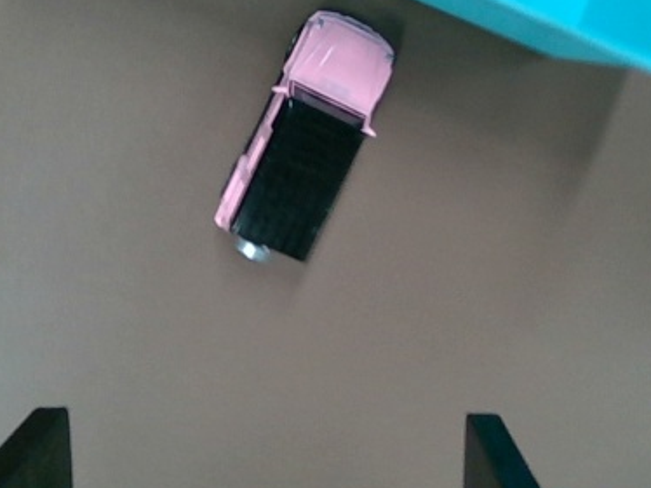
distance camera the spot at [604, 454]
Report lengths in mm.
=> 439 millimeters
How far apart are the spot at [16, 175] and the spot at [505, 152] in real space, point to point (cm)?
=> 26.6 centimeters
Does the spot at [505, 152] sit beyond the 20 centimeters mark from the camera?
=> yep
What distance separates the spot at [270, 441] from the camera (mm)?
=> 402 millimeters
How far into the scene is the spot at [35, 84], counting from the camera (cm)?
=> 33.5 centimeters
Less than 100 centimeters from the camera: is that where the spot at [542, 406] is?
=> yep
